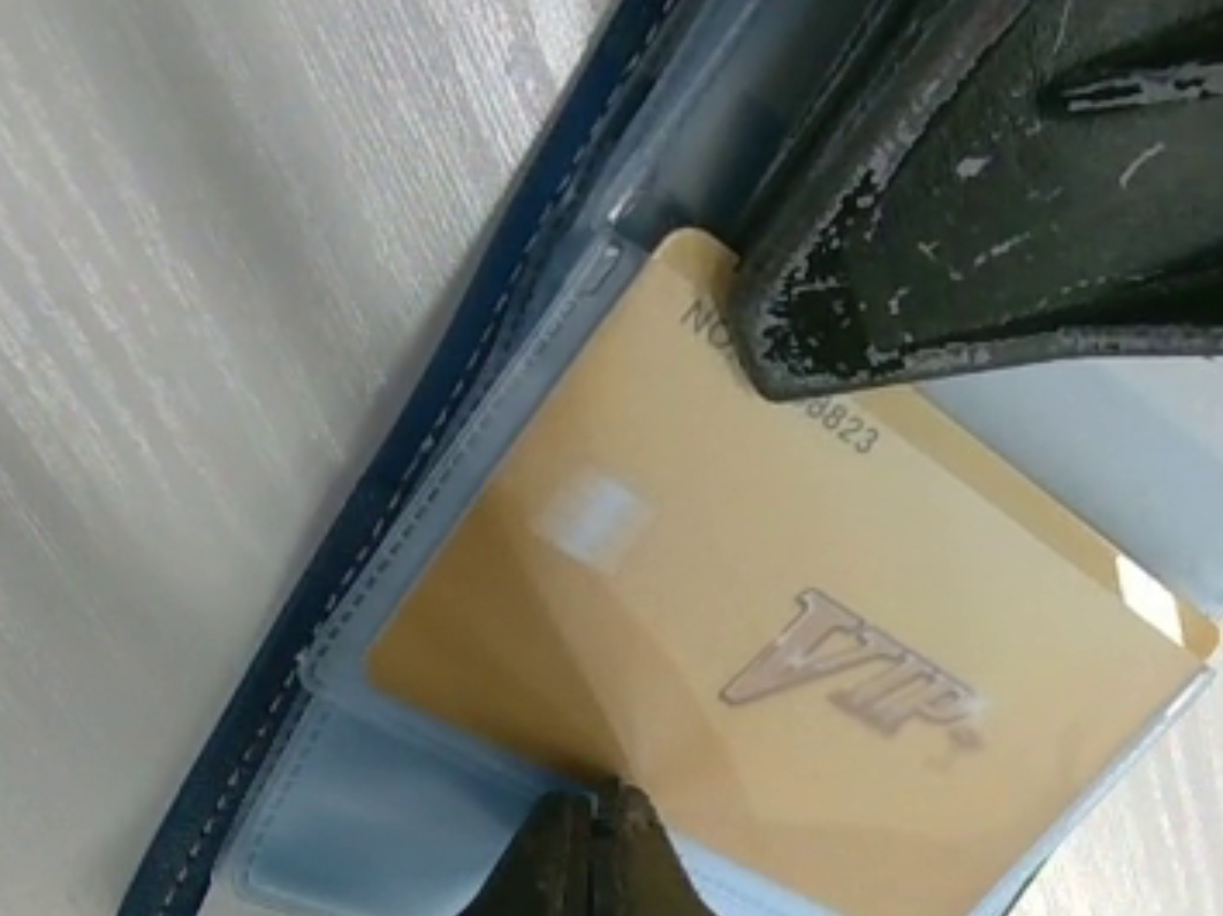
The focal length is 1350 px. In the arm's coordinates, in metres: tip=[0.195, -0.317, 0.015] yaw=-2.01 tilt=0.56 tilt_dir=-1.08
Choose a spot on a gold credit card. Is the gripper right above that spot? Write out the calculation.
Gold credit card: pixel (817, 620)
Spot straight below the gripper: (578, 801)
Offset right in the picture ≈ 0.023 m
Offset up in the picture ≈ 0.023 m
Picture right, in the arm's axes = (cos(yaw), sin(yaw)) = (cos(-2.01), sin(-2.01)) = (-0.425, -0.905)
Picture up, in the arm's axes = (-sin(yaw), cos(yaw)) = (0.905, -0.425)
Move = offset right * picture right + offset up * picture up = 0.023 * (-0.425, -0.905) + 0.023 * (0.905, -0.425) = (0.011, -0.031) m
Goal = tip + move = (0.195, -0.317) + (0.011, -0.031) = (0.206, -0.348) m
Length of the move = sqrt(0.011^2 + (-0.031)^2) = 0.033 m
Lined up (within 0.02 m)? 0.033 >= 0.02, so no
